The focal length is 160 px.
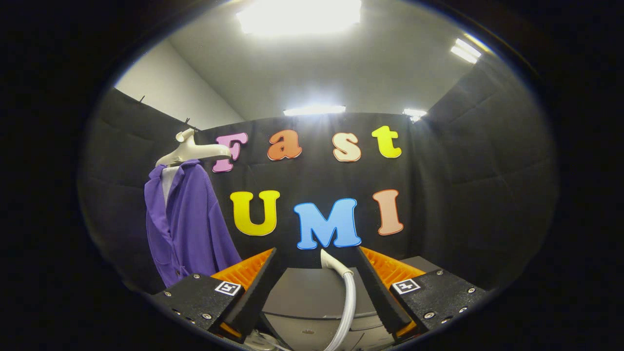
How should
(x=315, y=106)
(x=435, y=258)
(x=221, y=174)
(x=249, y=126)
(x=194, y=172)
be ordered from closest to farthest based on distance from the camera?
1. (x=194, y=172)
2. (x=435, y=258)
3. (x=221, y=174)
4. (x=249, y=126)
5. (x=315, y=106)

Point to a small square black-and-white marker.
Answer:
(227, 287)

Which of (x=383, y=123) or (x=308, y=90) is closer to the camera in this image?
(x=383, y=123)

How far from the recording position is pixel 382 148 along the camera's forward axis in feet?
3.025

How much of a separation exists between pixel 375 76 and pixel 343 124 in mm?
1648

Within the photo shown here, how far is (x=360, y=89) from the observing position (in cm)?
211.6

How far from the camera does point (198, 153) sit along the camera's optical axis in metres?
0.382

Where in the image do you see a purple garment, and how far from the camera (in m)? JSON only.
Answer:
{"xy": [190, 224], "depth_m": 0.298}

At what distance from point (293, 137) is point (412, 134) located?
0.809 meters

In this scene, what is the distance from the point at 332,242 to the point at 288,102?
2675 millimetres

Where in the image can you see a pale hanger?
(192,152)

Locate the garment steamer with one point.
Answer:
(350, 298)

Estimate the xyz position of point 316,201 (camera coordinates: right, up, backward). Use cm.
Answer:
(0.0, -12.0, -85.8)

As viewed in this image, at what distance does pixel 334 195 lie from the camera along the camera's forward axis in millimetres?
861

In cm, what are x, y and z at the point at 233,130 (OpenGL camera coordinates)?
(-61.0, 42.7, -100.3)

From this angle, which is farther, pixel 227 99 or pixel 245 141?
pixel 227 99

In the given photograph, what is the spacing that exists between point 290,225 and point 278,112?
2.769 m

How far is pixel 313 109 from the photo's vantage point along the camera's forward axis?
8.741ft

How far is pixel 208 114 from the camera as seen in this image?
168.4 cm

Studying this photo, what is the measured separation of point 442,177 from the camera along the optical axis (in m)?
0.660

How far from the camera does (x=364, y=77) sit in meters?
1.794
